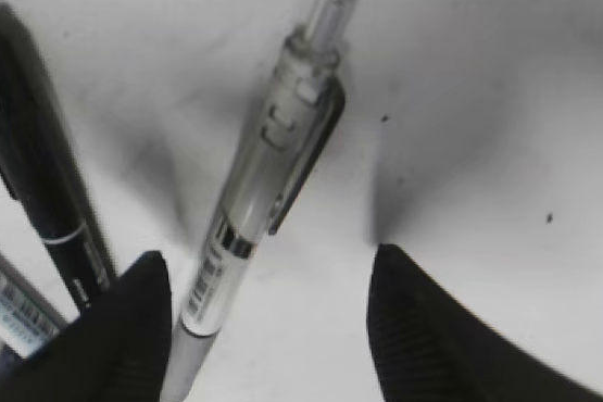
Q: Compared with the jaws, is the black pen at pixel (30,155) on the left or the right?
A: left
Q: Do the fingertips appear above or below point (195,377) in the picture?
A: above
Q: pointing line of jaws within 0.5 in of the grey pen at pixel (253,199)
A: no
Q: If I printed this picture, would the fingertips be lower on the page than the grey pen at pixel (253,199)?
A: yes
